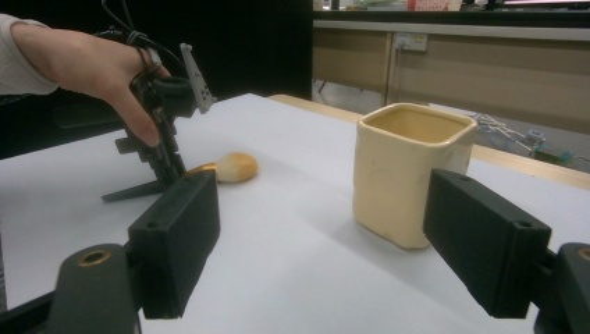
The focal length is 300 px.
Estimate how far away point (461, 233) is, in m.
0.084
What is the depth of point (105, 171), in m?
0.446
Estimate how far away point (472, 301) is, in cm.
22.9
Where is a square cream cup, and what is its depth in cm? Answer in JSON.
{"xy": [409, 173], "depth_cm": 23.5}
